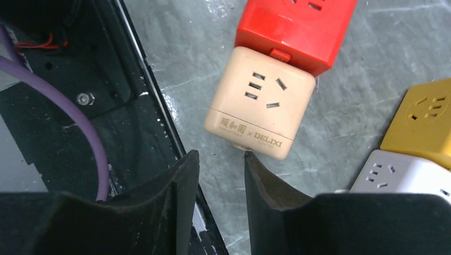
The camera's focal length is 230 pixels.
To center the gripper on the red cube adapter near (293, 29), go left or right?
Right

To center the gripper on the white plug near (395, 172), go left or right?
Right

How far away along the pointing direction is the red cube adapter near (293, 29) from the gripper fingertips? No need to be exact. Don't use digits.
Four centimetres

